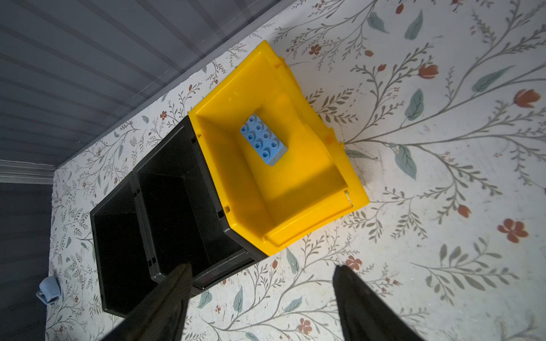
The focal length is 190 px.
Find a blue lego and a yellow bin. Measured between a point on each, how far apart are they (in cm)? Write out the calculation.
Blue lego: at (266, 143), depth ≈ 24.5 cm
Yellow bin: at (281, 200), depth ≈ 24.6 cm
Difference across the image ≈ 7.1 cm
Depth difference = 24.6 − 24.5 = 0.1 cm
Straight-line distance = √(difference across the image² + depth difference²) = √(7.1² + 0.1²) = 7.1 cm
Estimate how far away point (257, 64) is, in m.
0.204
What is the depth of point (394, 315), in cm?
6.3
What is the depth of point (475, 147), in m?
0.174
